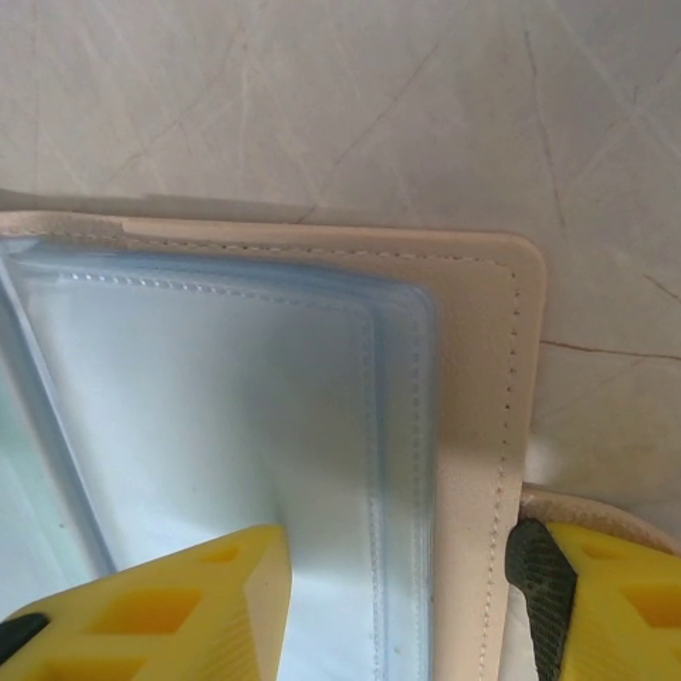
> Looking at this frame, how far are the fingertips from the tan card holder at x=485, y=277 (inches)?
1.9
